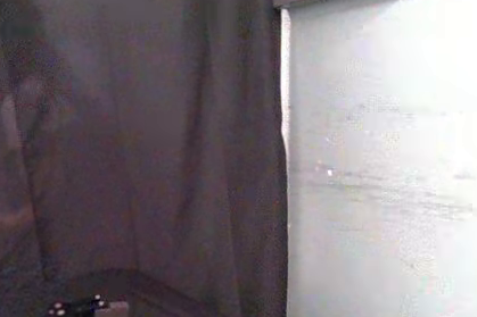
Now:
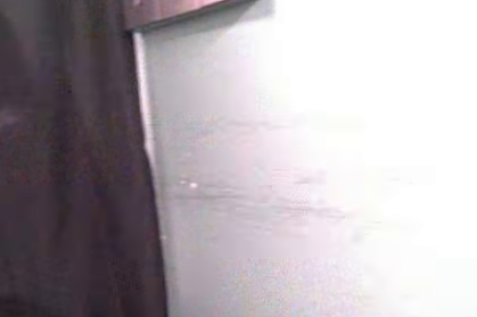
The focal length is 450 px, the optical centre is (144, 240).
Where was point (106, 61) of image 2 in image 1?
[248, 40]
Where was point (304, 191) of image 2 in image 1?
[464, 187]
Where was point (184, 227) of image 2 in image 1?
[314, 216]
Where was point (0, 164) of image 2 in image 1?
[136, 141]
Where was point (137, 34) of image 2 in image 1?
[284, 11]
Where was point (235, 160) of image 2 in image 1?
[381, 149]
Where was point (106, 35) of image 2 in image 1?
[251, 13]
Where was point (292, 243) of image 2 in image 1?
[440, 243]
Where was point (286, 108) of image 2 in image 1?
[453, 93]
